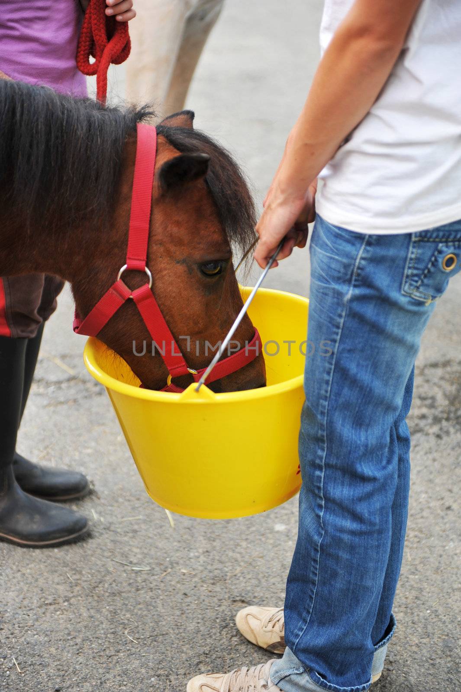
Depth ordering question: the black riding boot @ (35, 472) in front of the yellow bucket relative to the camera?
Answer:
No.
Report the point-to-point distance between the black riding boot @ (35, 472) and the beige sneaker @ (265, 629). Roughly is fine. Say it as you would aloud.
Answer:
Sixty-two centimetres.
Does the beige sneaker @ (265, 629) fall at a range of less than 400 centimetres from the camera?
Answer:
Yes.
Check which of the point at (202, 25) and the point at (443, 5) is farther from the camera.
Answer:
The point at (202, 25).
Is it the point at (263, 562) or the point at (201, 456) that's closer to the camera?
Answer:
The point at (201, 456).
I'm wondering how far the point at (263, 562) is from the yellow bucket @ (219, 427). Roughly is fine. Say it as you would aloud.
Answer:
Fifty-three centimetres.
